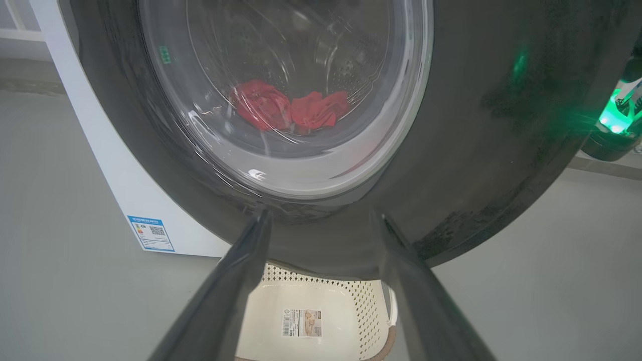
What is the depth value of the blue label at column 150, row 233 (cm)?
I'd say 50.8 cm.
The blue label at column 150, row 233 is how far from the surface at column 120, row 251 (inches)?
My estimate is 4.5 in.
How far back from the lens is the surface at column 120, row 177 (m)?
That's 0.413 m.
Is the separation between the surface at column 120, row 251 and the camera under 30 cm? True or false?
false
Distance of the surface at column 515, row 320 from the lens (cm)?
It's about 62.0 cm away.
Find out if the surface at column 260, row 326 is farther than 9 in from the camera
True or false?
true
